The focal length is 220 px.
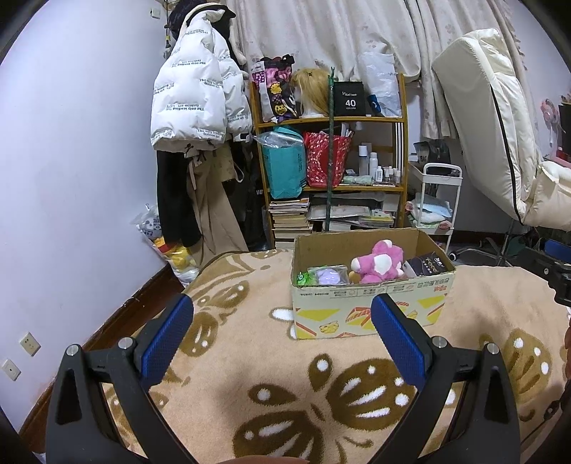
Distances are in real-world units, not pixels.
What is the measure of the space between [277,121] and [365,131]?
0.52 meters

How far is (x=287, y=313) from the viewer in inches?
14.23

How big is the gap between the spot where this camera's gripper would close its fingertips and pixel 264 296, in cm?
29.3

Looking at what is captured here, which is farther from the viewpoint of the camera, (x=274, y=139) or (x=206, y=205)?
(x=206, y=205)

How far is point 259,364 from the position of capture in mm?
273

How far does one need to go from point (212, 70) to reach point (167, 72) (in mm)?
178

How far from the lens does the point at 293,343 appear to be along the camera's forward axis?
0.998 feet

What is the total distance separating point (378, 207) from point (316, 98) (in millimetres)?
621

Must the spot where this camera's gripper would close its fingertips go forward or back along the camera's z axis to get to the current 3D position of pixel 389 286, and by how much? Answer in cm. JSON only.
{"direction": "forward", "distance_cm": 12.0}

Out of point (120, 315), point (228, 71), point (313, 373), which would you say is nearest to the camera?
point (313, 373)

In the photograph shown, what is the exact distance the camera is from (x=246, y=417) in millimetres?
200

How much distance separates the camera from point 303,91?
86.8 centimetres

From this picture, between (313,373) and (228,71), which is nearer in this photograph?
(313,373)

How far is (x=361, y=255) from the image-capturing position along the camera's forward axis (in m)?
0.39

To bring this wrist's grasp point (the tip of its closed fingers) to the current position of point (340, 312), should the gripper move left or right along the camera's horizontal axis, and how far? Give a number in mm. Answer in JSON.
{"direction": "right", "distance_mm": 79}

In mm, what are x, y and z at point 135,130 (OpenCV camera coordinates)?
(-767, -531, 870)

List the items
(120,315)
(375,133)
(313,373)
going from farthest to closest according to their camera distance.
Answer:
(375,133) → (120,315) → (313,373)

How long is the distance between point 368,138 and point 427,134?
0.34m

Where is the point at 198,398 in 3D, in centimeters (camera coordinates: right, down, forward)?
(-11.6, 22.8, 22.3)

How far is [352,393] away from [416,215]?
84.5cm

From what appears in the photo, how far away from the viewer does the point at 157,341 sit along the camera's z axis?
0.07 meters

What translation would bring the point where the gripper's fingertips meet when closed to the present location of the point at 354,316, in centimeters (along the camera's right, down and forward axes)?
(10.1, 8.1, 14.8)

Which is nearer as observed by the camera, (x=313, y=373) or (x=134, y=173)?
(x=313, y=373)

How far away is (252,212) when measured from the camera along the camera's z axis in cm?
119.5

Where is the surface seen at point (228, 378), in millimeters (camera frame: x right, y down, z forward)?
(-75, 206, 255)

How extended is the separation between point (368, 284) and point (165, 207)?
925mm

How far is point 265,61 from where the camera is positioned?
2.396 feet
